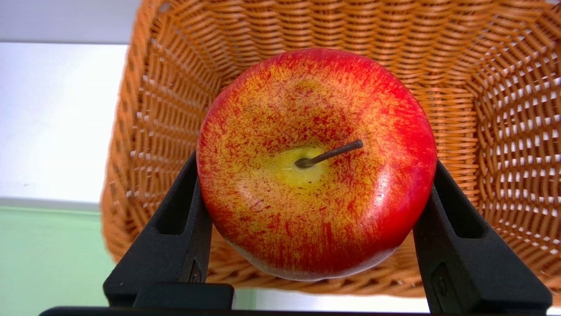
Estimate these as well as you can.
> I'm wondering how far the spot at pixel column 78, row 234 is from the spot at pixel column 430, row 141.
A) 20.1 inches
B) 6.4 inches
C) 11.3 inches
C
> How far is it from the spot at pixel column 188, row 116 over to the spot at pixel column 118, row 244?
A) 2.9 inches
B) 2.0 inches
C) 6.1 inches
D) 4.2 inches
D
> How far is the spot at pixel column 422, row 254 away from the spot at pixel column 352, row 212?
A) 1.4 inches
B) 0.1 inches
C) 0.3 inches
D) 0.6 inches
A
